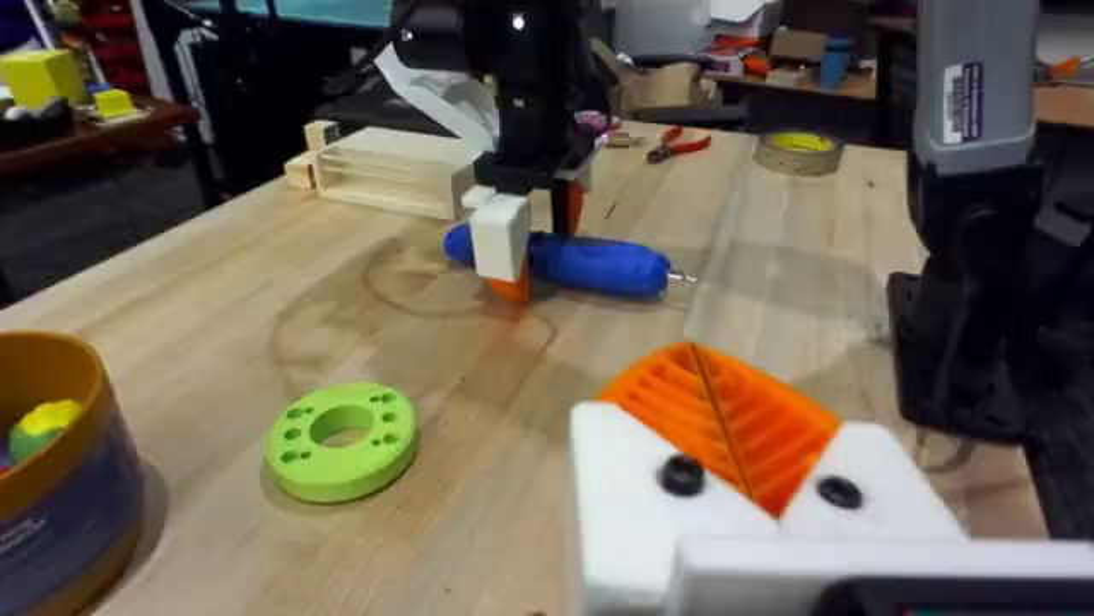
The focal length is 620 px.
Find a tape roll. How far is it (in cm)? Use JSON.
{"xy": [795, 153], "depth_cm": 76.5}
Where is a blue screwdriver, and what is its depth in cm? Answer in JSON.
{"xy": [602, 266], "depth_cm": 51.7}
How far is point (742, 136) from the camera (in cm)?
90.2
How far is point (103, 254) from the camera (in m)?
2.517
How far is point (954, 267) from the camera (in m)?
0.398
